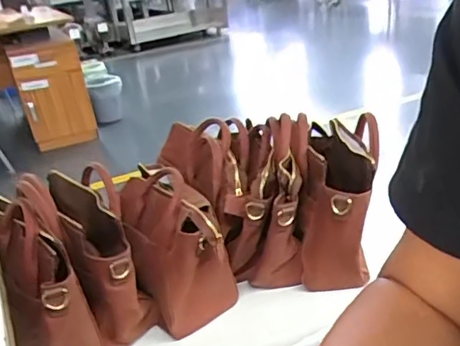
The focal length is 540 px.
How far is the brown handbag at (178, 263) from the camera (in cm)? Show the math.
Opposite edges: (140, 166), (192, 333)
Actual span ≈ 27.3 cm
Span in pixels = √((192 - 140)² + (333 - 166)²) = 175 px
Distance = focal length × actual span / span in pixels = 540 × 27.3 / 175 = 84.2 cm
